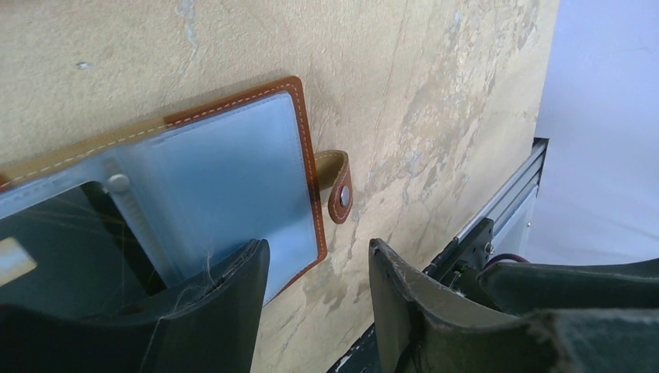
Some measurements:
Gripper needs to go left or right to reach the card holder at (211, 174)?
left

